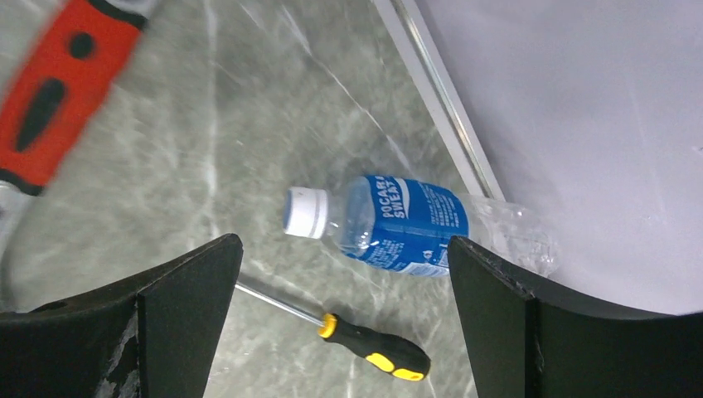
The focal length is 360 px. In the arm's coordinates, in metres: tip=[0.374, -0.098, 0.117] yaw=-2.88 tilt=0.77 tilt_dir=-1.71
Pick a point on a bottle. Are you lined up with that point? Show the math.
Bottle: pixel (391, 223)
Where the gripper would land if it went straight down: (307, 209)
Gap right in the image ≈ 0.047 m
Gap up in the image ≈ -0.009 m
Image right, in the arm's axes = (cos(yaw), sin(yaw)) = (cos(-2.88), sin(-2.88)) = (-0.966, -0.259)
Image up, in the arm's axes = (-sin(yaw), cos(yaw)) = (0.259, -0.966)
Move = gap right × image right + gap up × image up = 0.047 × (-0.966, -0.259) + (-0.009) × (0.259, -0.966) = (-0.048, -0.003) m
New position = tip + move = (0.374, -0.098) + (-0.048, -0.003) = (0.326, -0.101) m
Distance to move = √((-0.048)² + (-0.003)²) = 0.048 m
Lined up (within 0.02 m)? 0.048 ≥ 0.02, so no
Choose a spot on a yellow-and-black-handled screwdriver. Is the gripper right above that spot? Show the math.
Yellow-and-black-handled screwdriver: pixel (394, 354)
Where the gripper would land if it went straight down: (307, 209)
Gap right in the image ≈ 0.069 m
Gap up in the image ≈ -0.123 m
Image right, in the arm's axes = (cos(yaw), sin(yaw)) = (cos(-2.88), sin(-2.88)) = (-0.966, -0.259)
Image up, in the arm's axes = (-sin(yaw), cos(yaw)) = (0.259, -0.966)
Move = gap right × image right + gap up × image up = 0.069 × (-0.966, -0.259) + (-0.123) × (0.259, -0.966) = (-0.099, 0.101) m
New position = tip + move = (0.374, -0.098) + (-0.099, 0.101) = (0.275, 0.003) m
Distance to move = √((-0.099)² + 0.101²) = 0.141 m
Lined up (within 0.02 m)? 0.141 ≥ 0.02, so no
